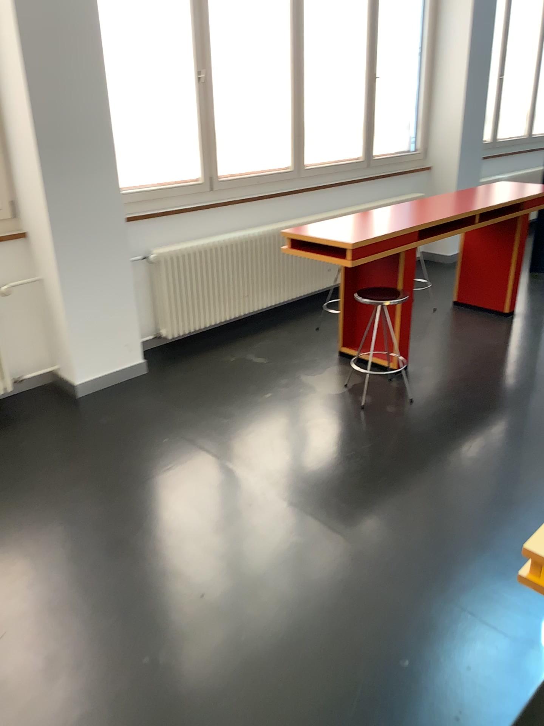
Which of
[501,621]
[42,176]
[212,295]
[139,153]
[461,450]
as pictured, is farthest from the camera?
[212,295]

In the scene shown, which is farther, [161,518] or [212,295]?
[212,295]

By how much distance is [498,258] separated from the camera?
4.44 m

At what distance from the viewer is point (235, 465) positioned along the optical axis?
280cm

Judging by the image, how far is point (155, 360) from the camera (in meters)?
3.92

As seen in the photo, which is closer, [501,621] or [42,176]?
[501,621]

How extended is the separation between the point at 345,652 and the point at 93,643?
2.56 feet

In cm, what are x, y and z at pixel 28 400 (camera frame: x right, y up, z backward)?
(-137, -25, -341)

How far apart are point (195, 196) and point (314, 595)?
2.89 meters

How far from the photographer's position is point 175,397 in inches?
136

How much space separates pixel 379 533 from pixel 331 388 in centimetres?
130

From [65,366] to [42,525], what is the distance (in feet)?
4.18

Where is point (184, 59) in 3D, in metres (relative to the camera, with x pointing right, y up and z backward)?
(-0.57, 1.93, -3.93)

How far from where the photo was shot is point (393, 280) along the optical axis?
349 centimetres

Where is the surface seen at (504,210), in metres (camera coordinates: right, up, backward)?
(1.53, 0.95, -3.94)

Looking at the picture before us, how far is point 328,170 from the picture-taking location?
4.97m

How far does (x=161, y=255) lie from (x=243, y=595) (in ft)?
7.96

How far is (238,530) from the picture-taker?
92.7 inches

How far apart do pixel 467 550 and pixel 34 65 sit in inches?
112

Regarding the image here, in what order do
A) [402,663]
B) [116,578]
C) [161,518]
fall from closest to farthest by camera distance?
[402,663] → [116,578] → [161,518]

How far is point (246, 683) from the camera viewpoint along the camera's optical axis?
1.73m

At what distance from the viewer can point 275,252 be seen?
4.48 metres

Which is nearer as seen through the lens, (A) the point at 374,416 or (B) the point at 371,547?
(B) the point at 371,547
